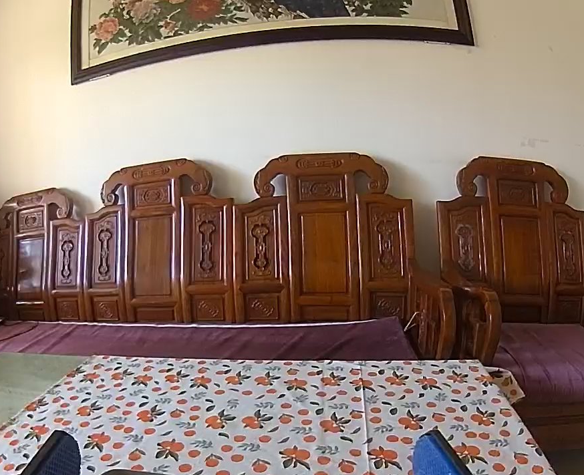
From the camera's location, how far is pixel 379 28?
5.047 ft

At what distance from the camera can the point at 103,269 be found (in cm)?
168.9

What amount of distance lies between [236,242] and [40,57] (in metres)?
1.477

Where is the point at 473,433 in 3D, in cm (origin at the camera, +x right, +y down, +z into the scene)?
(31.8, 31.2, 59.1)

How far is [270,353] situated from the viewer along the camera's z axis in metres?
1.238

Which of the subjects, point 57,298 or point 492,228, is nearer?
point 492,228

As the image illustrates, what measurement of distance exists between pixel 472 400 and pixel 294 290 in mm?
940

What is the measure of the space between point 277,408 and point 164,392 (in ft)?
0.813

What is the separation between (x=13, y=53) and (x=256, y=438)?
2.320 metres

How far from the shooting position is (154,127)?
5.601 feet

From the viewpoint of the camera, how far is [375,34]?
154.5 cm

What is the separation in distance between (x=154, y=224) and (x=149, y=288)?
27.7cm

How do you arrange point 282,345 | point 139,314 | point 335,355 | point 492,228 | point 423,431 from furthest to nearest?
point 139,314
point 492,228
point 282,345
point 335,355
point 423,431

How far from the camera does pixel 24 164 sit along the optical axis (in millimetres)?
1799

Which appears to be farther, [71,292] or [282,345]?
[71,292]

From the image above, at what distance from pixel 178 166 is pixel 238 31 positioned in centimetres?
65.0

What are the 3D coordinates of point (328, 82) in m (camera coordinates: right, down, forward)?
(0.158, -0.642, 1.610)

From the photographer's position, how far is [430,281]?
1184 millimetres

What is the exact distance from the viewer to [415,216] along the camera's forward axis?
161.4cm

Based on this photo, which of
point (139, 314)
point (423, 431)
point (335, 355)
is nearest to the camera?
point (423, 431)

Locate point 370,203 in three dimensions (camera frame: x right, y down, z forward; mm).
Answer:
(302, -137, 1574)

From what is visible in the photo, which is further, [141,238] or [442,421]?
[141,238]

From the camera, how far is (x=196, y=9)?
63.50 inches
